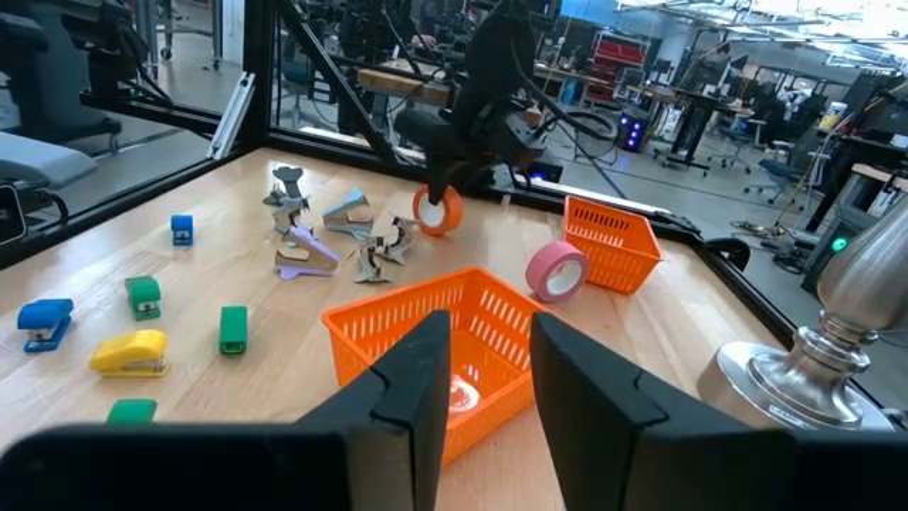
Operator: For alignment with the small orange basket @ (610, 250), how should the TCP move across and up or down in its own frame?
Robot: right: 16.8 cm, down: 12.1 cm
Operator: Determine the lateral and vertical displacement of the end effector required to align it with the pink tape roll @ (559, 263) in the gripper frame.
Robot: right: 9.5 cm, down: 11.0 cm
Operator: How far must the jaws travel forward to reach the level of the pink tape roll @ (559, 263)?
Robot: 32.2 cm
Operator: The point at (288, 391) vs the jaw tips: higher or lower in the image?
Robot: lower
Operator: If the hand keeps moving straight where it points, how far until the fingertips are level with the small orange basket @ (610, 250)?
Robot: 39.0 cm
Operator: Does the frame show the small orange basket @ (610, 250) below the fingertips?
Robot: no
